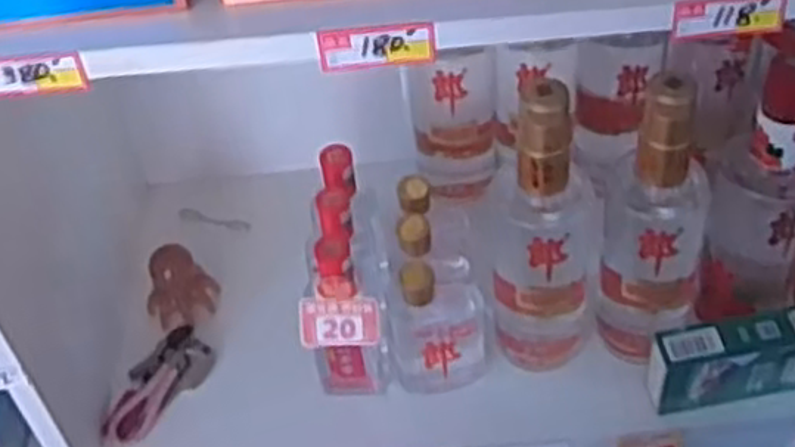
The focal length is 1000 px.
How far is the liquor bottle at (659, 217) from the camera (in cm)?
69.5
